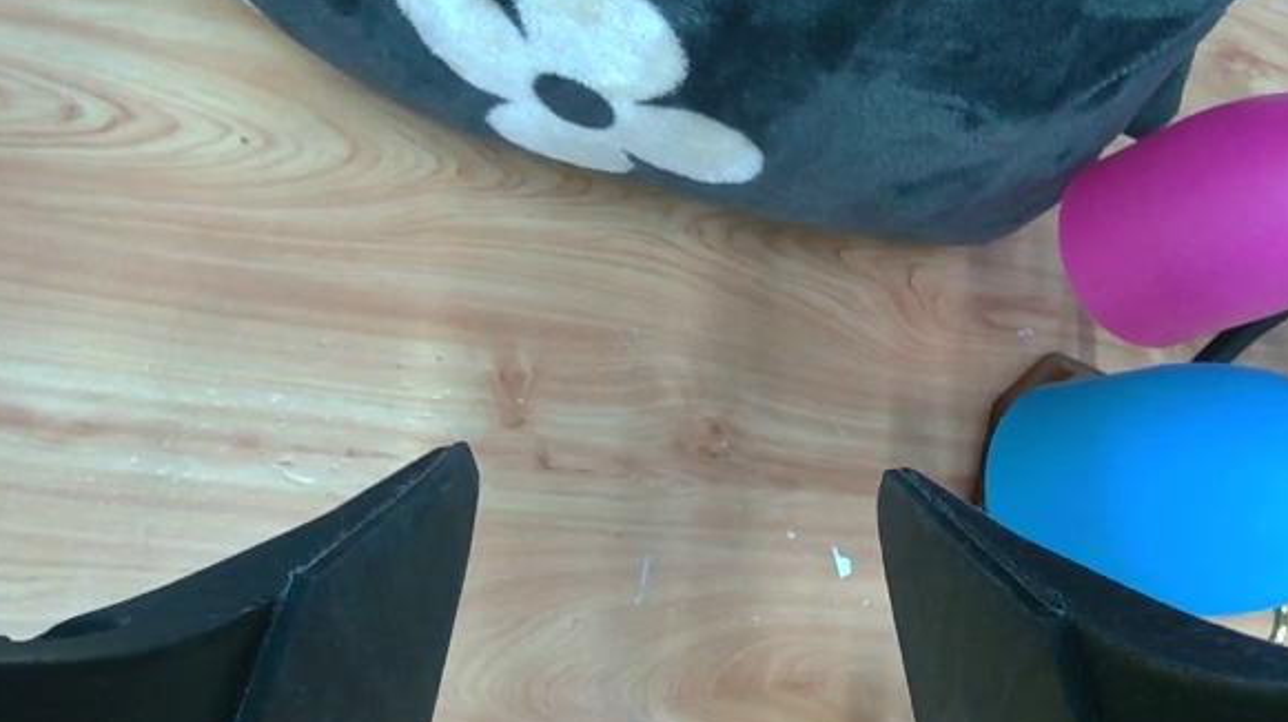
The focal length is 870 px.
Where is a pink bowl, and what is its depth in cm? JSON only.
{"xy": [1218, 213], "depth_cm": 28.6}
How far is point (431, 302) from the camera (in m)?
0.363
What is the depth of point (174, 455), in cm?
32.4
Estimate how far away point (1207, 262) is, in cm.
29.4
